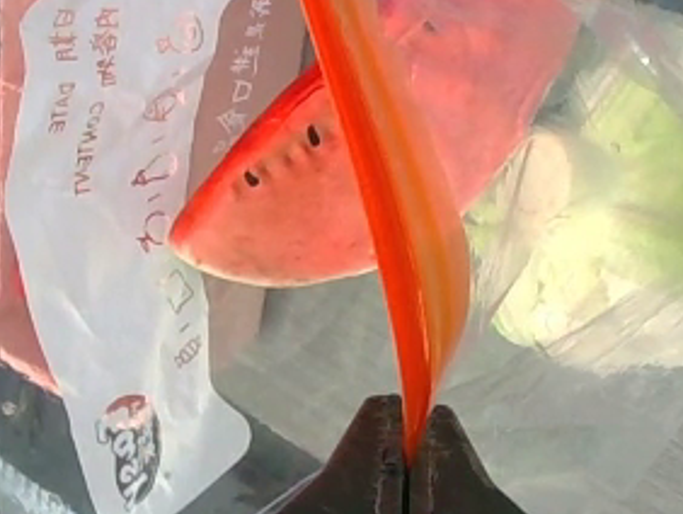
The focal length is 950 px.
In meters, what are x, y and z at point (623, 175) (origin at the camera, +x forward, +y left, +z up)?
(0.272, -0.082, 0.024)

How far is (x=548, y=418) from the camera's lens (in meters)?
0.39

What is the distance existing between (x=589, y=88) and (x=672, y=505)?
0.621 feet

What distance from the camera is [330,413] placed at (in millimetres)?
460

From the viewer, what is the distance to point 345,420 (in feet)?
1.50

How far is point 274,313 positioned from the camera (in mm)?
462

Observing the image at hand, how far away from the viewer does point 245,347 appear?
18.58 inches

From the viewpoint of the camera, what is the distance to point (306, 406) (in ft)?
1.53

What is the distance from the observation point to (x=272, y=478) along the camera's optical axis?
0.50 meters

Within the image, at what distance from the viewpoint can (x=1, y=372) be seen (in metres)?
0.57

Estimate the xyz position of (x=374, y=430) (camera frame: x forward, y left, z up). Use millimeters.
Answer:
(125, -4, -23)

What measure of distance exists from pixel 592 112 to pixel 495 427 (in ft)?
0.59

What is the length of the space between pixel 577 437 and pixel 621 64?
0.580ft

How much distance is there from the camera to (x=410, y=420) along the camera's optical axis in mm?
126

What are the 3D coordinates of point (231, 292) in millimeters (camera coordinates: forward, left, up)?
(429, 48, -16)
